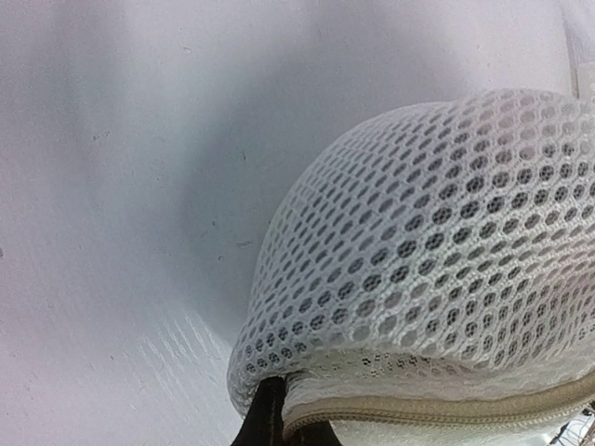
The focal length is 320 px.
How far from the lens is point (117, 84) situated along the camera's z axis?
0.099 metres

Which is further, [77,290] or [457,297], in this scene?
[77,290]

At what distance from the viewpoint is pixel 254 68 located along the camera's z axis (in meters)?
0.117

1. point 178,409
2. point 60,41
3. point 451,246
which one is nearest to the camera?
point 451,246

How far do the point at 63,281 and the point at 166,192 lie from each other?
0.057 metres

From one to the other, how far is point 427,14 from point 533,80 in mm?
131

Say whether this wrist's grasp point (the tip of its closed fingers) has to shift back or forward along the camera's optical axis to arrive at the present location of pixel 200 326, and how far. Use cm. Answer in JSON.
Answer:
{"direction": "forward", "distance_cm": 3.3}

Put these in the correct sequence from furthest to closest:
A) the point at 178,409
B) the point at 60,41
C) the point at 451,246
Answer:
the point at 178,409 → the point at 60,41 → the point at 451,246

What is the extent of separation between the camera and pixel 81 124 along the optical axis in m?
0.097

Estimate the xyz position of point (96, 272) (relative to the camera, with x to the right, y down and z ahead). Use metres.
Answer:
(-0.076, 0.021, 0.107)

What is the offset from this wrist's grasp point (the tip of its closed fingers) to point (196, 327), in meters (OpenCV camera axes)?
(-0.039, -0.006, 0.033)

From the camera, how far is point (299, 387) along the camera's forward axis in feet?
0.233

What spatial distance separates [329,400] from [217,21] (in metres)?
0.133

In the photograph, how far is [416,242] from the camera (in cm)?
6.4

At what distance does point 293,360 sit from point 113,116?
4.01 inches

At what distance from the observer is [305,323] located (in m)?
0.071

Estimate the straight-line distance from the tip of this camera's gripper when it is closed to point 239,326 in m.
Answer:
0.045

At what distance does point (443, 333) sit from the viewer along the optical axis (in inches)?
2.47

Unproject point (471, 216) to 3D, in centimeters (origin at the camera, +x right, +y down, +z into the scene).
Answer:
(3.9, 0.0, 6.0)

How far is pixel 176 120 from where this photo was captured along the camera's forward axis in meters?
0.110

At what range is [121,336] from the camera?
0.114m

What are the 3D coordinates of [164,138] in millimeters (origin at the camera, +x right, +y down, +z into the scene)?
(-47, -29, 109)

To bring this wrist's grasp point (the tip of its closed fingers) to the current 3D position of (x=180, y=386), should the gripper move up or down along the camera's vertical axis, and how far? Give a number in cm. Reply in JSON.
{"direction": "down", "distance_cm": 2.5}

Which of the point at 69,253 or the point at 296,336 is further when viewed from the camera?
the point at 69,253

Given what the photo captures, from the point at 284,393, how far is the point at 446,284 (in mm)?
50

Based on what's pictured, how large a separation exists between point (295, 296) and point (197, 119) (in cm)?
7.6

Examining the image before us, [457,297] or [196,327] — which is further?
[196,327]
